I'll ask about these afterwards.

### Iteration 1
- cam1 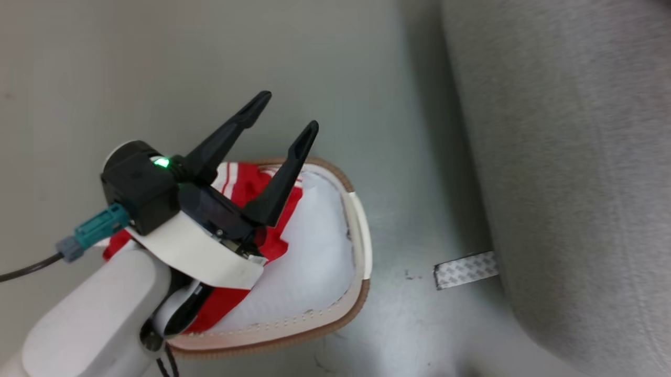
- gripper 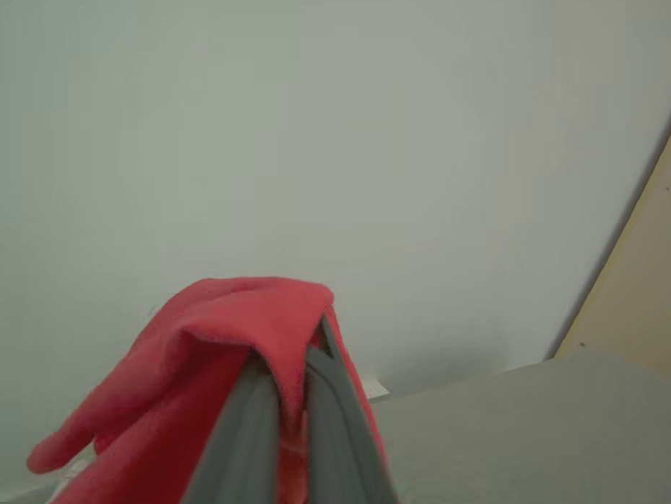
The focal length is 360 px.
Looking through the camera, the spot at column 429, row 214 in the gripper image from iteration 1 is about 532 mm away.
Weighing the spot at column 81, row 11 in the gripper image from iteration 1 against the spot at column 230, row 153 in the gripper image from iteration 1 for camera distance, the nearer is the spot at column 81, row 11 in the gripper image from iteration 1.

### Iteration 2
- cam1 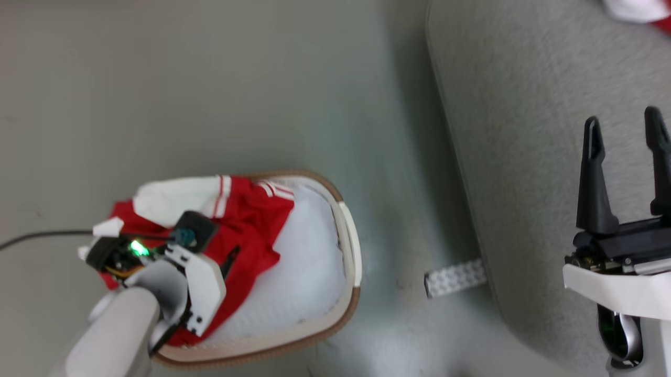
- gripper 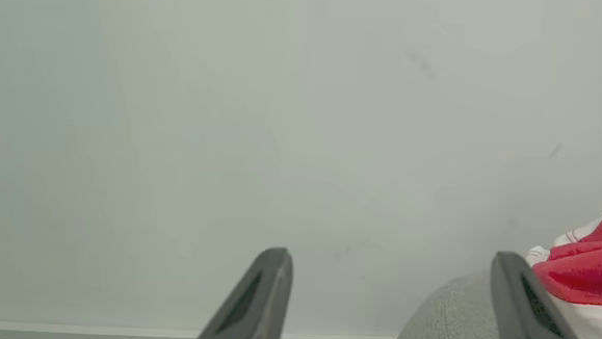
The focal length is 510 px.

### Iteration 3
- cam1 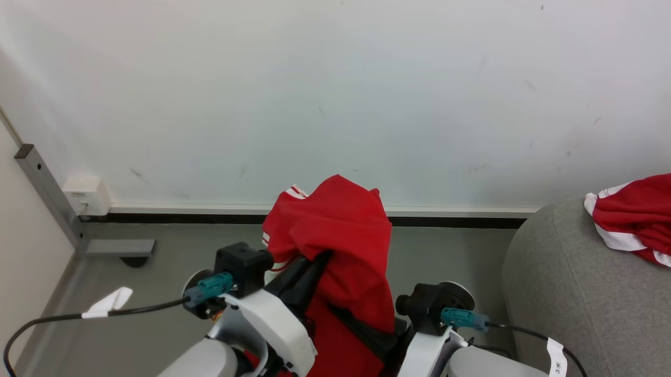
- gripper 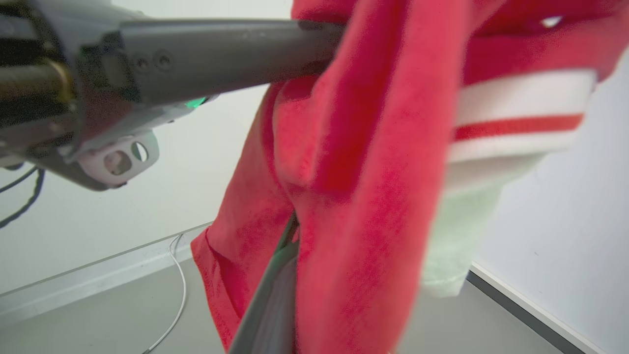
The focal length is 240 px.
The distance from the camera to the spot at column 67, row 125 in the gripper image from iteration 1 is 280 mm.
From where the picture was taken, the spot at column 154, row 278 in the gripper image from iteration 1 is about 362 mm away.
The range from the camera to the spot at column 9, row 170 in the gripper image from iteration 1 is 268 mm.
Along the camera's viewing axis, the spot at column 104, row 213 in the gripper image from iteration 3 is 560 mm out.
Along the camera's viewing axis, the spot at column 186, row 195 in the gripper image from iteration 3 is 632 mm out.
